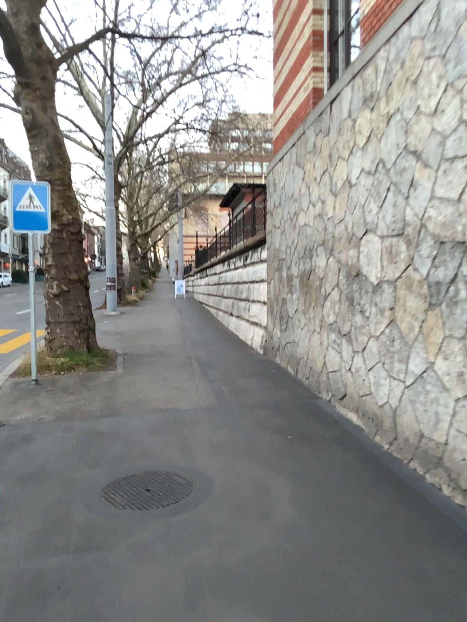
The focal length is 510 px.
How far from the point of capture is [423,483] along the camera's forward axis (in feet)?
12.1

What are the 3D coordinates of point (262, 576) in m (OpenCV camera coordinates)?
(0.16, 1.41, 2.67)

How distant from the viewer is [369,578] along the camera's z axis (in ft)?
8.58

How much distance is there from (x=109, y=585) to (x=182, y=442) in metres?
2.16

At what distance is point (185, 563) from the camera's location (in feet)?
9.18

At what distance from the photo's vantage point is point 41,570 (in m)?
2.77

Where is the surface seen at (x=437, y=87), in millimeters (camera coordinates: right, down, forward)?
(1439, -1521, 3602)

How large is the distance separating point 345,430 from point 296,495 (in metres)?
1.54

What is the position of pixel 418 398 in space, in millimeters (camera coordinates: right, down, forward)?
(1448, 736, 4004)

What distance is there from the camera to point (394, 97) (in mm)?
4355

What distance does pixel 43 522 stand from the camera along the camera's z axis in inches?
130

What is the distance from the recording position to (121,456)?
174 inches

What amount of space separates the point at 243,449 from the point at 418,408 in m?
1.53

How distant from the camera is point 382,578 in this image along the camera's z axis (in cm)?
261

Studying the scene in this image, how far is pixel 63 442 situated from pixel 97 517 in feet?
5.21

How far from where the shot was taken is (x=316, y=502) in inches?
137
